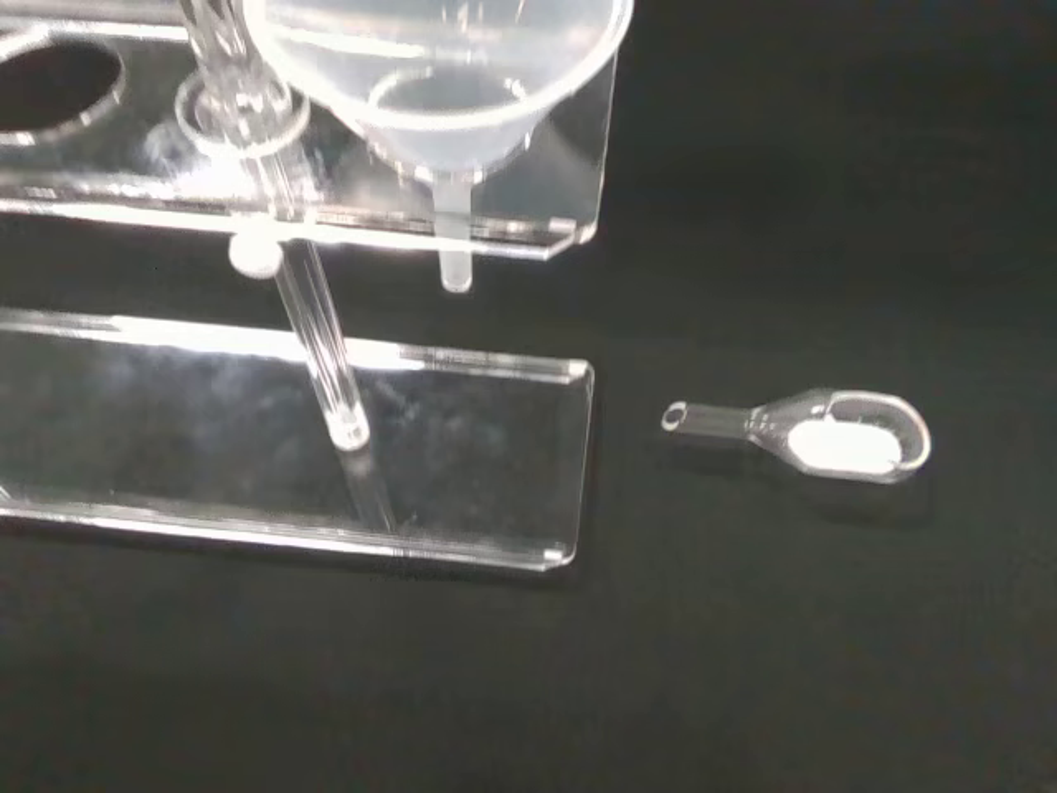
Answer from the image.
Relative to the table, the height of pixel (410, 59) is 0.193 meters.
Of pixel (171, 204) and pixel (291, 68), pixel (171, 204) is lower.
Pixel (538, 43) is 0.202 meters above the table.
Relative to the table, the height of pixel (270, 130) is 0.186 meters.
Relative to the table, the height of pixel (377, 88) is 0.190 meters.
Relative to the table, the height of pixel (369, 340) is 0.000 meters.
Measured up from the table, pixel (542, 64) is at 0.203 meters.
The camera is 0.369 meters above the table.
